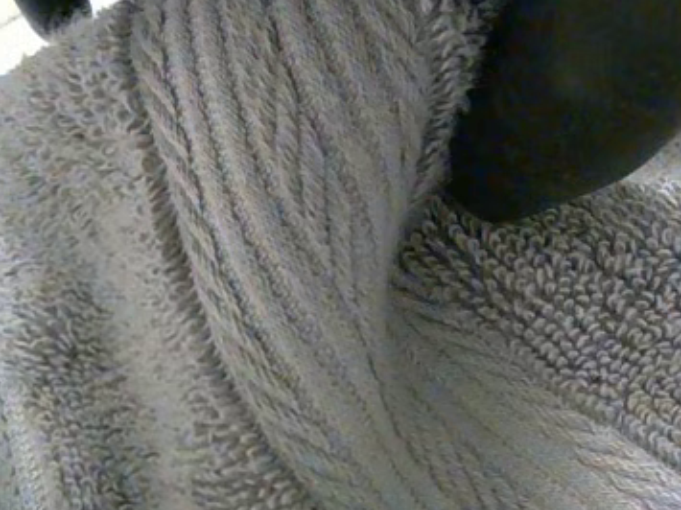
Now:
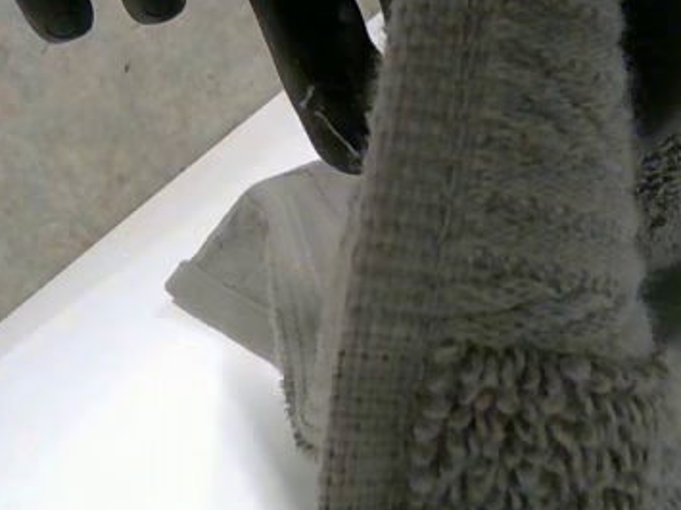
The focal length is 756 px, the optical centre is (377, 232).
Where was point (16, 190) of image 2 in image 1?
out of view
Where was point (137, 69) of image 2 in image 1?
out of view
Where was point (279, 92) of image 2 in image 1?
out of view
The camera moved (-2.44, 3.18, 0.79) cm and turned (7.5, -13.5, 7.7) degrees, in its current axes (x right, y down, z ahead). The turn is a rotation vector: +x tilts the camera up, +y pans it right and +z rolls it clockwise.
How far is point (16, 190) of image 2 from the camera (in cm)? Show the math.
In image 1: out of view, so can't triangulate
Depth by eye ~ 63.9 cm
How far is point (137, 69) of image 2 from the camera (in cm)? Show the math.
In image 1: out of view, so can't triangulate
Depth by eye ~ 65.6 cm
